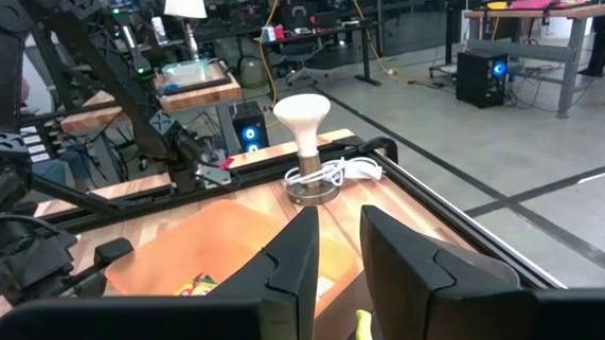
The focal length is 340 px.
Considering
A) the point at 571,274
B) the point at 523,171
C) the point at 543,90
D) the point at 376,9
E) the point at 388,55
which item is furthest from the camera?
the point at 388,55

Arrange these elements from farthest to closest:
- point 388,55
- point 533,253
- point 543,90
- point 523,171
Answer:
point 388,55, point 543,90, point 523,171, point 533,253

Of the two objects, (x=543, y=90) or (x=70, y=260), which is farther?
(x=543, y=90)

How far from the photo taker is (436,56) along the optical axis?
15.882ft

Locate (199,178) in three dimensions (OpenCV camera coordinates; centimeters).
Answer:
(-19.9, 1.6, 67.5)

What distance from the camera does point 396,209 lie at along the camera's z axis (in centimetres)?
55.0

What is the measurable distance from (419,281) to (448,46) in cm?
473.6

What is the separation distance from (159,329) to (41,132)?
1870 mm

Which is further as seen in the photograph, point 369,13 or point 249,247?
point 369,13

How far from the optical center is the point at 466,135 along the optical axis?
2681 millimetres

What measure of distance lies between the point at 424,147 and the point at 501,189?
2.398 feet

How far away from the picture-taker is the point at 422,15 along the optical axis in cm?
467.1

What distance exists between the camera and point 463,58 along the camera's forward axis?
323.7cm

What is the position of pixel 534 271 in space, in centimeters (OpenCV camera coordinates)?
(26.4, 11.6, 38.3)

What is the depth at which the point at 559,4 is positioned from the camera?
2.470 m

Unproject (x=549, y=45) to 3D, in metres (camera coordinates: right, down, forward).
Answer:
(2.056, -1.040, 2.769)

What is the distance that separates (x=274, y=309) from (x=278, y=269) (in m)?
0.023

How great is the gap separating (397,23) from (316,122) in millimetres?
4726

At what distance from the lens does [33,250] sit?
368 millimetres

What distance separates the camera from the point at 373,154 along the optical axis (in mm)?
709

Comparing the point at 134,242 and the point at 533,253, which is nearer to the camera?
the point at 134,242

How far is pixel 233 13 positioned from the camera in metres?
3.823

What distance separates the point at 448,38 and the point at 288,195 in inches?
167.83
